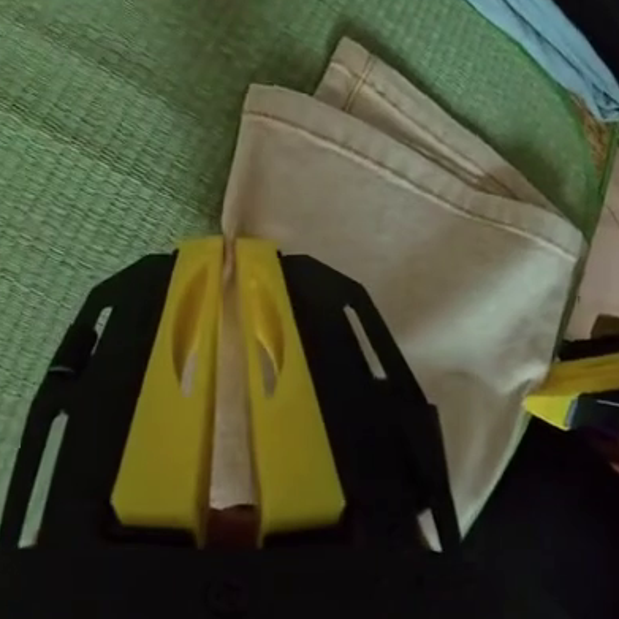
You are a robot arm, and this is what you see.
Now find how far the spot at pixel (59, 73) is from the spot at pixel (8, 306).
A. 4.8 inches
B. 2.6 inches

A. 4.8 inches

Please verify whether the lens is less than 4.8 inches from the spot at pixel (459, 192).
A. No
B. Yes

A. No

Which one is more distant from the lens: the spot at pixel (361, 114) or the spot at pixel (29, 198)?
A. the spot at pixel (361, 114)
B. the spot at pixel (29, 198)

A. the spot at pixel (361, 114)

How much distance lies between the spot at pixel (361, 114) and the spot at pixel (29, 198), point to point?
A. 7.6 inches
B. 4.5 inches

A. 7.6 inches

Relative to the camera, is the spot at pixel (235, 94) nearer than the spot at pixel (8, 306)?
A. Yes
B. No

B. No

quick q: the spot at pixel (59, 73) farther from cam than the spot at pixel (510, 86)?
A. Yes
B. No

B. No

